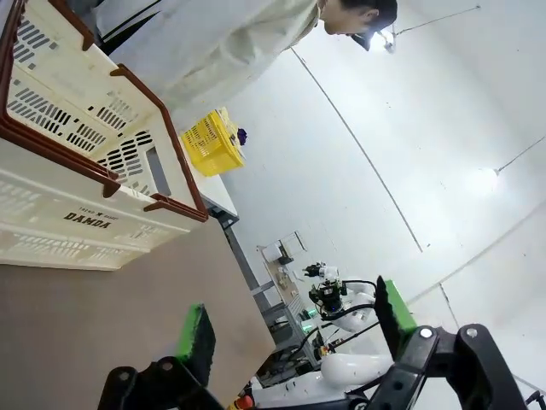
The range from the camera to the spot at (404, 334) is 0.10 m.
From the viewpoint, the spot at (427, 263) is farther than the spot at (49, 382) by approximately 3.18 m.
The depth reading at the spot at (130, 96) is 0.47 m.
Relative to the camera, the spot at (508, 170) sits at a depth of 3.19 m.
